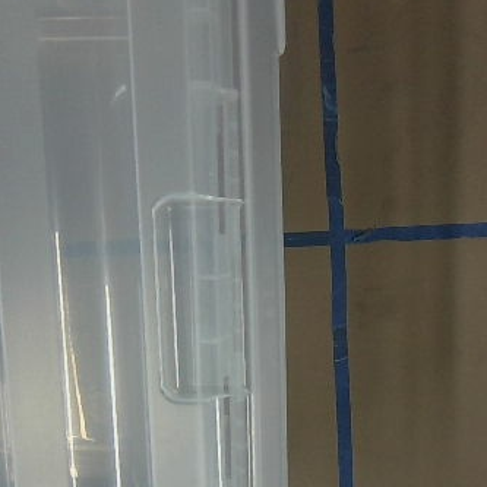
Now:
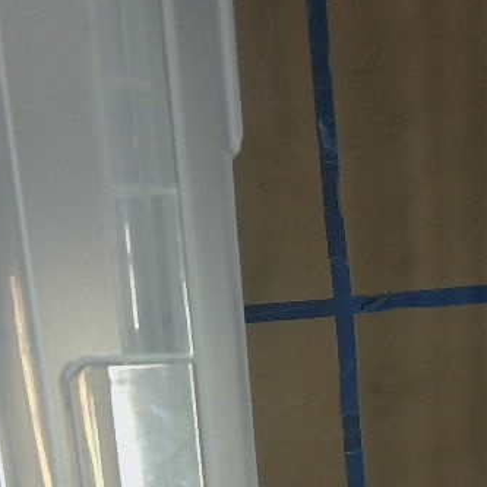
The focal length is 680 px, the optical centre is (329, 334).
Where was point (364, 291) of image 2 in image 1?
[355, 226]
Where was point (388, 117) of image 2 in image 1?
[378, 86]
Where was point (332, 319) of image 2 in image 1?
[328, 248]
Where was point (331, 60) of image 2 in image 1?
[334, 40]
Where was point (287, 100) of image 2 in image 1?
[299, 69]
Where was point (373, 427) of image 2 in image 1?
[358, 339]
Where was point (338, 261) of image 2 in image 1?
[334, 200]
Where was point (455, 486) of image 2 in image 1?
[423, 391]
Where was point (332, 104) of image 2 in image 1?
[334, 74]
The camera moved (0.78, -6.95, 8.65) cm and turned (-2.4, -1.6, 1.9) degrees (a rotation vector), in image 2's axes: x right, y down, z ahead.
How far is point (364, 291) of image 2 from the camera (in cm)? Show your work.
Match in image 1: (355, 226)
Lens distortion: small
With the camera's turn undone = (355, 226) rotated by (2.4, 1.6, -1.9) degrees = (370, 195)
Parallax in y = 195 - 291 = -96 px
Pixels from centre = 195 - 334 = -139 px
Depth = (focal length * move down - pixels from centre * move ahead) / parallax = (680 * (-6.95) - (-139) * 8.65) / (-96) = (-4726 - (-1202.35)) / (-96) = -3523.65 / (-96) = 36.7 cm
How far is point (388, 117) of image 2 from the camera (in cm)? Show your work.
Match in image 1: (378, 86)
Lens distortion: small
With the camera's turn undone = (378, 86) rotated by (2.4, 1.6, -1.9) degrees = (389, 51)
Parallax in y = 51 - 117 = -66 px
Pixels from centre = 51 - 334 = -283 px
Depth = (focal length * move down - pixels from centre * move ahead) / parallax = (680 * (-6.95) - (-283) * 8.65) / (-66) = (-4726 - (-2447.95)) / (-66) = -2278.05 / (-66) = 34.5 cm
